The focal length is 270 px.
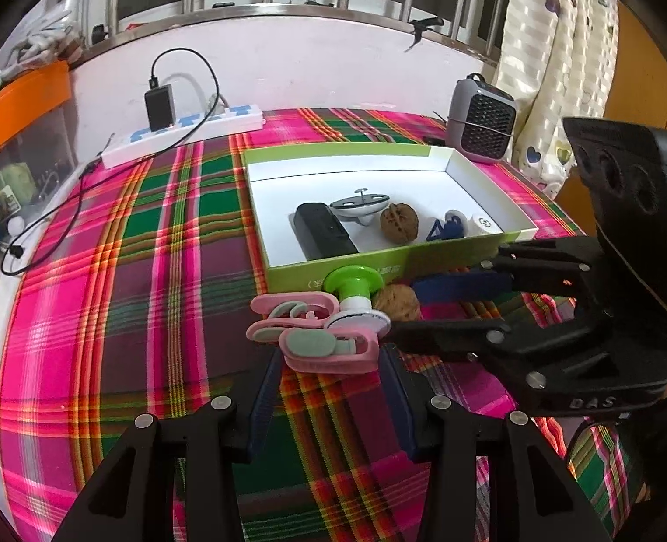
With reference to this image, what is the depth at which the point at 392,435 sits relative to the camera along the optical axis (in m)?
0.114

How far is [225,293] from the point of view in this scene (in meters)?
0.159

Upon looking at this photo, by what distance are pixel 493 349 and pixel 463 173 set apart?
10.10 inches

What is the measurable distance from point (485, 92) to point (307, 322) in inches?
15.57

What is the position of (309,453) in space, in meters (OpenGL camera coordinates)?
(-0.011, -0.085, -0.105)

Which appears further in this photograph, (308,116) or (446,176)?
(308,116)

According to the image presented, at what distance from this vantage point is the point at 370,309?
0.130m

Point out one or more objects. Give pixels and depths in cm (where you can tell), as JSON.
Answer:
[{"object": "small grey heater", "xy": [481, 116], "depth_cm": 30.3}, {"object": "black rectangular case", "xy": [323, 236], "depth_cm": 16.9}, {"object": "white power strip", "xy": [183, 128], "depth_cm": 29.7}, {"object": "tangled blue cord", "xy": [446, 230]}, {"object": "shallow green-walled box", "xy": [286, 278], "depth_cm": 13.7}, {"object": "white round disc", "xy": [483, 224], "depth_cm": 20.9}]

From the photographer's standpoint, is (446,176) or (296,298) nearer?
(296,298)

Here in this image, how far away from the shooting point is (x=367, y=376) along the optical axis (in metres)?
0.133

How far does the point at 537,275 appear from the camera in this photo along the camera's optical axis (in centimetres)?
11.9

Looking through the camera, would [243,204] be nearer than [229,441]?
No

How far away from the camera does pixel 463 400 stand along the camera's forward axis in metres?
0.127

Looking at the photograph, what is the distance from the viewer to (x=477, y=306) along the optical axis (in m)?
0.172

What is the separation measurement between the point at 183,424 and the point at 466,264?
0.205 m

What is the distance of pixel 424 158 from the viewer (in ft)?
0.921

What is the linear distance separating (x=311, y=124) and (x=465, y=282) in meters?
0.355

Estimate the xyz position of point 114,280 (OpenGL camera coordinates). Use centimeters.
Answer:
(-16.4, -0.5, -15.3)
